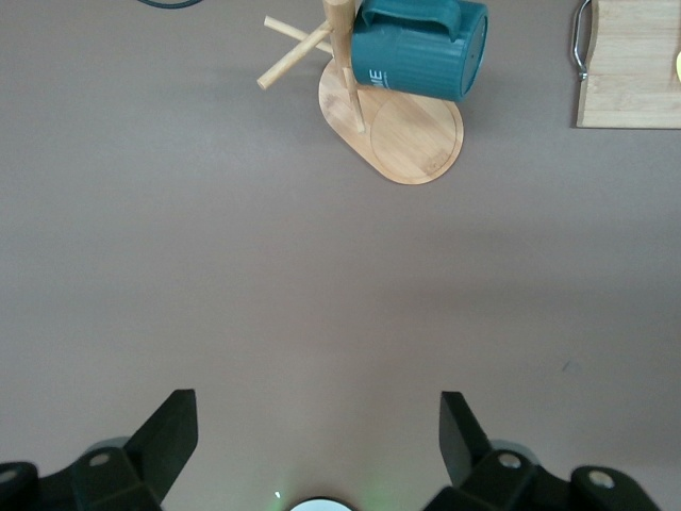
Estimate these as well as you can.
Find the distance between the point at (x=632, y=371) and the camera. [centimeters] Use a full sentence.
From where the picture was taken, the point at (x=632, y=371) is about 64.2 centimeters away.
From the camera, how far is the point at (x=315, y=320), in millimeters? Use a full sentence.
The camera is separated from the point at (x=315, y=320) by 641 millimeters.
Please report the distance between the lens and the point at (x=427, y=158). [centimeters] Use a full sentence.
The range from the camera to the point at (x=427, y=158) is 57.9 centimeters.
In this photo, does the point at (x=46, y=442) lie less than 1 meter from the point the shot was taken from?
Yes.
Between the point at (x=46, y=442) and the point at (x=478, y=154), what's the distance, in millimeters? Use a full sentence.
Taking depth into account, the point at (x=46, y=442) and the point at (x=478, y=154) are 842 millimeters apart.
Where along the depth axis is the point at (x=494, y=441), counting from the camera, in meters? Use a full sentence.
Relative to the camera, the point at (x=494, y=441) sits at a depth of 0.672 meters.
